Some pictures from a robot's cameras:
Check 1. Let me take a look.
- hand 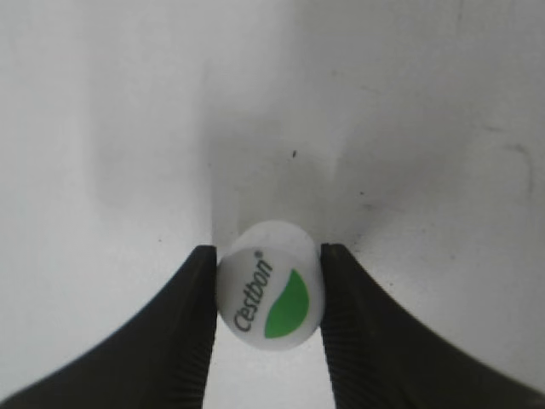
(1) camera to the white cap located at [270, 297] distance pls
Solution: Close to 110 mm.
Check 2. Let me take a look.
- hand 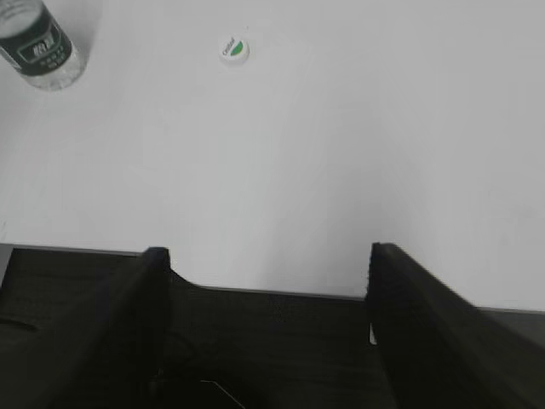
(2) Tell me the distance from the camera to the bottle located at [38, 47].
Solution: It's roughly 382 mm from the lens.
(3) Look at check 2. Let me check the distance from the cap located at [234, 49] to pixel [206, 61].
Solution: Roughly 31 mm.
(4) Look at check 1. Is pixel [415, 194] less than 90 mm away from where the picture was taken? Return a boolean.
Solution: False
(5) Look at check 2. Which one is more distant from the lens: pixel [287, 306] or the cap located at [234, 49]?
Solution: Pixel [287, 306] is farther.
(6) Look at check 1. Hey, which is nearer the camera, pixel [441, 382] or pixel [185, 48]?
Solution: Looks like pixel [441, 382].
